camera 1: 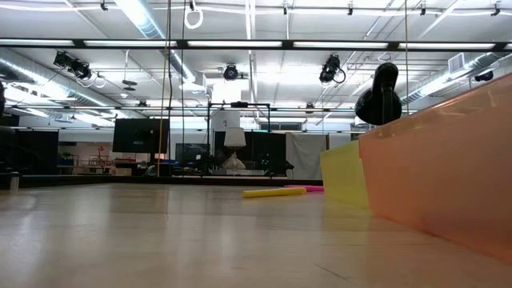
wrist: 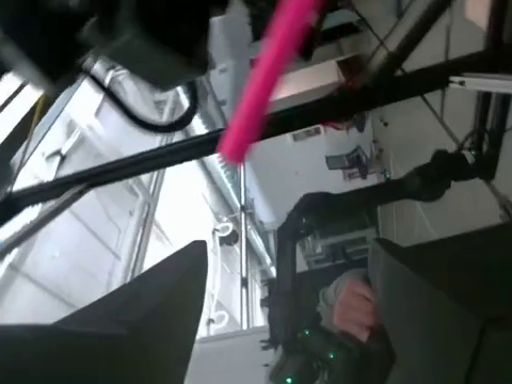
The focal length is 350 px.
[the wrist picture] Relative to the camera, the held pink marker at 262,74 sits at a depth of 10.7 centimetres.
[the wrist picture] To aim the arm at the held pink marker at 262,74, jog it 0.9 centimetres left and 5.3 centimetres up.
